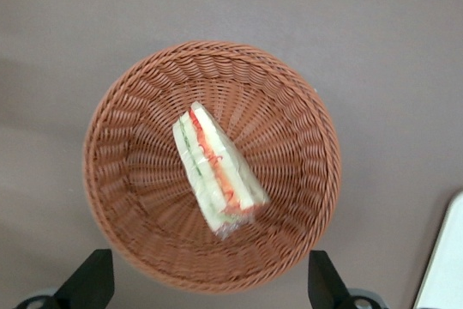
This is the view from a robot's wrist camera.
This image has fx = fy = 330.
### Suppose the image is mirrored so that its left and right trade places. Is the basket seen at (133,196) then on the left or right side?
Right

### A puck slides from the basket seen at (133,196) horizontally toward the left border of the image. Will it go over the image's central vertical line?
No

